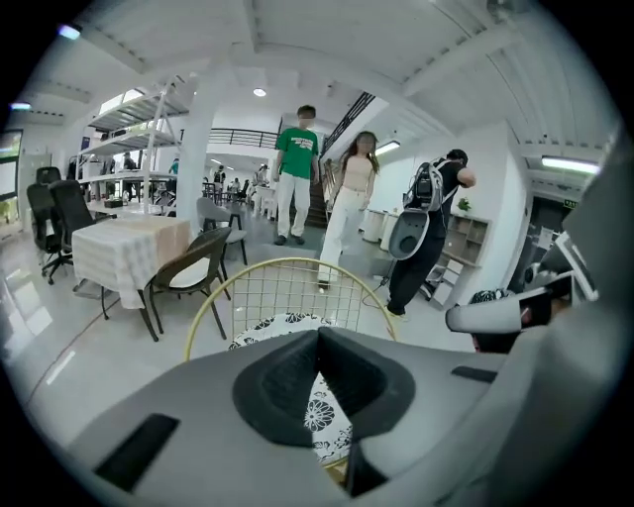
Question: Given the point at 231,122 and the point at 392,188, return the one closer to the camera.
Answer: The point at 392,188.

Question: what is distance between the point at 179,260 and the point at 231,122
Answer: About 7.72 m.

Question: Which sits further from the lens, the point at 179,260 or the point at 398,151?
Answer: The point at 398,151.

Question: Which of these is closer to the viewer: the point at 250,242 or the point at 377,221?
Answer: The point at 250,242.

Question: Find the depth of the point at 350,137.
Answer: About 3.00 m.

